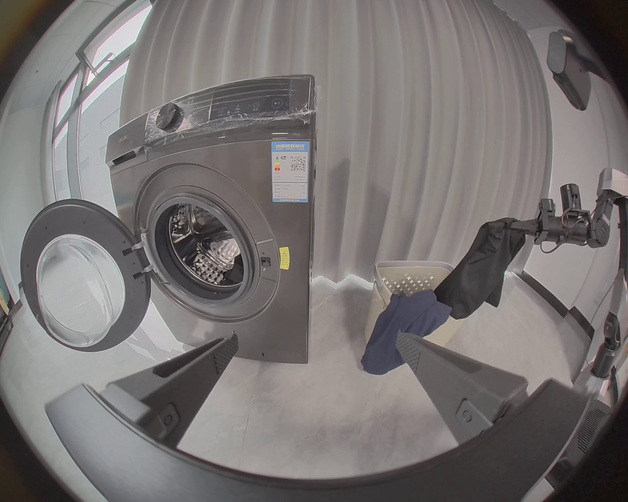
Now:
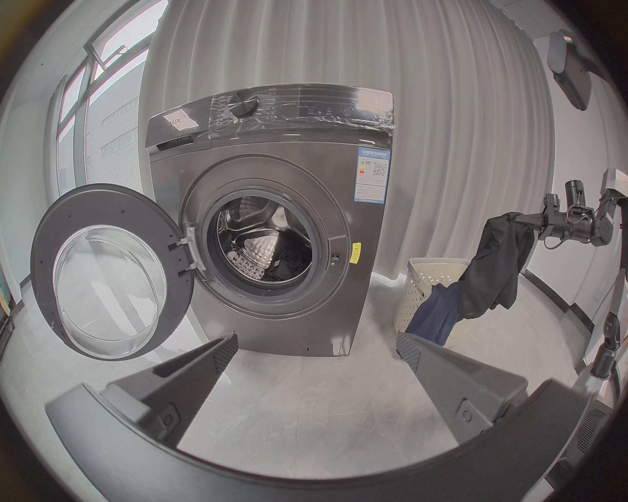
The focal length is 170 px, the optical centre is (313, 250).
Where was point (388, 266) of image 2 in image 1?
[367, 268]
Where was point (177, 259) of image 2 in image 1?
[131, 262]
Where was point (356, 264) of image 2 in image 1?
[287, 270]
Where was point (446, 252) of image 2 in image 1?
[431, 254]
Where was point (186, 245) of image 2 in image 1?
[141, 249]
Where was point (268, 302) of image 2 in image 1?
[215, 305]
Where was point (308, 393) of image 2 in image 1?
[261, 398]
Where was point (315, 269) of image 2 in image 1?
[248, 274]
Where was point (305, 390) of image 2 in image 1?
[259, 394]
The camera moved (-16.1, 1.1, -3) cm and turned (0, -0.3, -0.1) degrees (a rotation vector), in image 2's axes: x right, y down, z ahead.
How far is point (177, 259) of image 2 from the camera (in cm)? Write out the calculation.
In image 1: (131, 262)
Lens distortion: too large to triangulate
Depth by eye ≈ 36.3 cm
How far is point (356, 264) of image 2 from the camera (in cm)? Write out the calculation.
In image 1: (287, 270)
Lens distortion: small
Without the rotation = (287, 270) rotated by (0, 0.3, 0.1) degrees = (288, 270)
Parallax in x = 288 − 356 = -68 px
Pixels from centre = 288 − 313 = -25 px
Depth = (focal length × move right − pixels from centre × move ahead) / parallax = (170 × (-16.1) − (-25) × (-3)) / (-68) = (-2737 − 75) / (-68) = -2812 / (-68) = 41.4 cm
